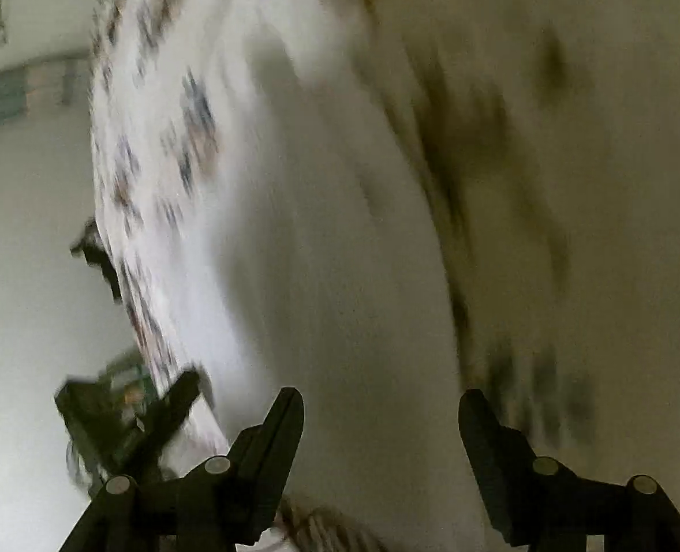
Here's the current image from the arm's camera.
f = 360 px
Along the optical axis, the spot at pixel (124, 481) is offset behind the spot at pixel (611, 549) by 2.5cm.
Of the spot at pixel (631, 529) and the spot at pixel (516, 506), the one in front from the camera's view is the spot at pixel (631, 529).
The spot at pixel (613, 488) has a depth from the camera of 5.2cm.
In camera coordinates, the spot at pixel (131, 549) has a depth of 4.7cm.
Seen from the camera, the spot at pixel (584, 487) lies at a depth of 5.6cm.
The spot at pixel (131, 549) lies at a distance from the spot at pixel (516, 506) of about 8.5cm.
